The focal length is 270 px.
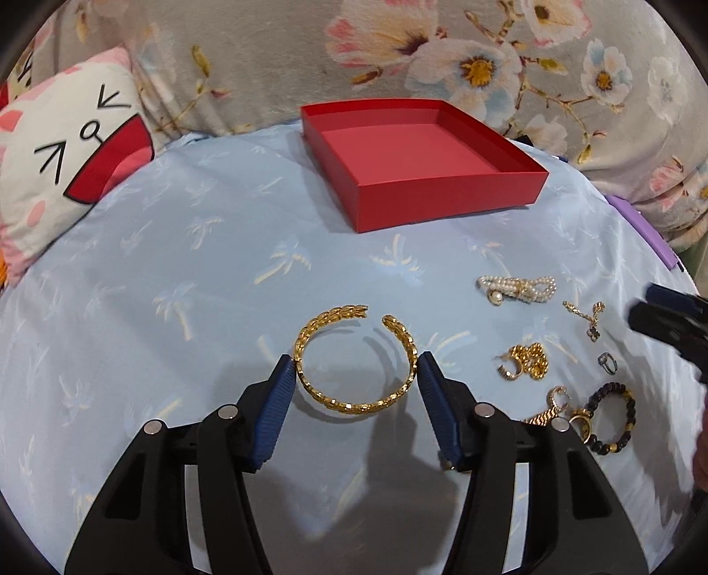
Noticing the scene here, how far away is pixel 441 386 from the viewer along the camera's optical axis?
3.47 inches

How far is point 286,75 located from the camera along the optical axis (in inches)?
13.63

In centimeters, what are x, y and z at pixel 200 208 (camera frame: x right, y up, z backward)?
(-16.3, 8.4, -24.6)

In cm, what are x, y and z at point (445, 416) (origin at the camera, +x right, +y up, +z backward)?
(2.9, -4.2, -7.7)

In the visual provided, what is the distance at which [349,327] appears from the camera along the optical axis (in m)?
0.16

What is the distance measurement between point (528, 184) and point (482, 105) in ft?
0.91

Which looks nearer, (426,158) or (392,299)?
(392,299)

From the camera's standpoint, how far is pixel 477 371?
14.2 centimetres

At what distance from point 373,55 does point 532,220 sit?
1.155ft

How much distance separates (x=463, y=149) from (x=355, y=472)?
41.2 centimetres

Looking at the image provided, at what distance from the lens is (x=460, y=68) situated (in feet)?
1.08

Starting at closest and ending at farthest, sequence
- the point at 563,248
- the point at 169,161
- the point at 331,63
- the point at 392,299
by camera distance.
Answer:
the point at 392,299, the point at 563,248, the point at 169,161, the point at 331,63

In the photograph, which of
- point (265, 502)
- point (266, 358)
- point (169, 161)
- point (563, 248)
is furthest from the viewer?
point (169, 161)

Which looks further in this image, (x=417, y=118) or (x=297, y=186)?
(x=417, y=118)

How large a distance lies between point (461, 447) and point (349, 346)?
9.6 cm

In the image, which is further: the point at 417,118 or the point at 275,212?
the point at 417,118

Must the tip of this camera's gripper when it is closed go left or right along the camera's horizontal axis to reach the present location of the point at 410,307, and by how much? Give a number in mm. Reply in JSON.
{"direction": "right", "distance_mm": 37}

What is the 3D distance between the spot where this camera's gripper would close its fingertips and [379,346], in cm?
2.6

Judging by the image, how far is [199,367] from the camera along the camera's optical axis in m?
0.13

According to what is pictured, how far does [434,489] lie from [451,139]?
439 mm

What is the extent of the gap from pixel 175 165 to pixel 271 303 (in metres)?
0.30

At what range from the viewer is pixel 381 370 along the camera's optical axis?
0.465 ft

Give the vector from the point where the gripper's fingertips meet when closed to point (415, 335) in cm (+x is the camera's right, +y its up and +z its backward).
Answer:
(3.7, 0.6, -2.8)

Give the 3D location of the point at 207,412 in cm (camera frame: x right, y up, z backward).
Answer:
(-7.6, -6.5, -11.5)

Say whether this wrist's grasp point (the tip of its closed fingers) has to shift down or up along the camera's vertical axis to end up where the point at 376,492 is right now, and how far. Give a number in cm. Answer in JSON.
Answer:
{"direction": "down", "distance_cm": 5.7}

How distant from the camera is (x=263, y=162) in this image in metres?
0.30

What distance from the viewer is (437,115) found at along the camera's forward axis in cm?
38.4
